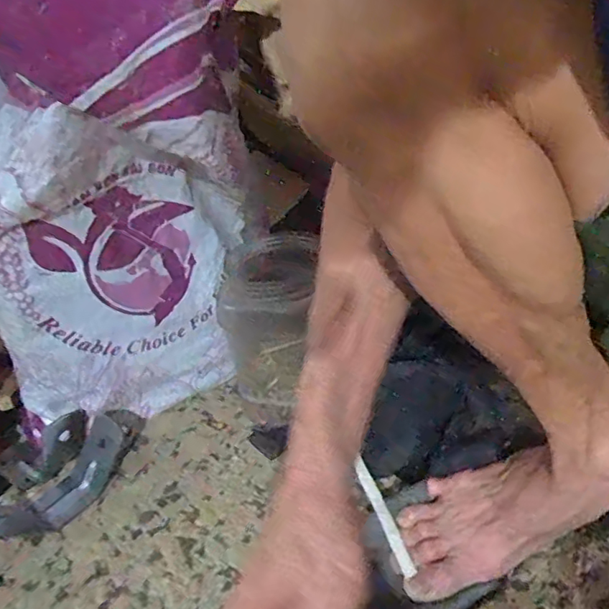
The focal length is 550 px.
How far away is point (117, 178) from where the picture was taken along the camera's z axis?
1.729ft

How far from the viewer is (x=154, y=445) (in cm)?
61.0

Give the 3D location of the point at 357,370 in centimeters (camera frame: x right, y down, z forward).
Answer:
(3.4, 4.2, 35.0)

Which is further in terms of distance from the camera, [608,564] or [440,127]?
[608,564]

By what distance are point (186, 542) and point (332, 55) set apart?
45.5cm

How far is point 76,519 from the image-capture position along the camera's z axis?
0.550 meters

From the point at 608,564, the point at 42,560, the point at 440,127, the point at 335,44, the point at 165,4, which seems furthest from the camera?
the point at 42,560

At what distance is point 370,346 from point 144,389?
1.121 ft

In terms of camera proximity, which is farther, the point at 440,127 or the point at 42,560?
the point at 42,560

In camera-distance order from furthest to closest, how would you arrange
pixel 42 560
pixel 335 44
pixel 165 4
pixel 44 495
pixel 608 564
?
pixel 44 495 > pixel 42 560 > pixel 608 564 > pixel 165 4 > pixel 335 44

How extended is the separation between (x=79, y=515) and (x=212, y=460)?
13.4 cm

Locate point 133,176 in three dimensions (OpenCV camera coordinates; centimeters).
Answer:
(-16.6, -12.6, 54.0)

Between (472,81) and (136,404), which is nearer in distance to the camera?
(472,81)

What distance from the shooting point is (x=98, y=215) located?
533 millimetres

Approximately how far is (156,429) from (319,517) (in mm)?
373

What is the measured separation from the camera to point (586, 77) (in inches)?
7.94

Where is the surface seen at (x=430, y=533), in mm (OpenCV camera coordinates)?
(108, 194, 473)

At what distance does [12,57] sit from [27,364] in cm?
29.8

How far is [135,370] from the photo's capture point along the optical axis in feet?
1.953

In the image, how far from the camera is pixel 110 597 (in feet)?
1.564

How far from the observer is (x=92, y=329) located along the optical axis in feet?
1.814

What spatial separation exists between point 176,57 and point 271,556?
35.3 centimetres

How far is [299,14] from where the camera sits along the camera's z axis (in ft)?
0.632
